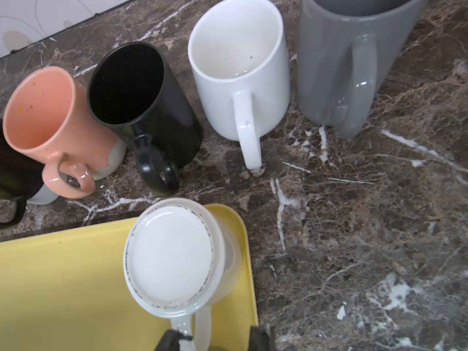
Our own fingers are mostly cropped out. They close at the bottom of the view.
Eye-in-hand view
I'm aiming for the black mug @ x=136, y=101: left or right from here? Left
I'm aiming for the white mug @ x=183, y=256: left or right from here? Left
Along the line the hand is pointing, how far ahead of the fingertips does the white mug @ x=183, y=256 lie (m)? 0.07 metres
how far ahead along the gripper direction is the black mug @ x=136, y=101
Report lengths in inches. 9 inches
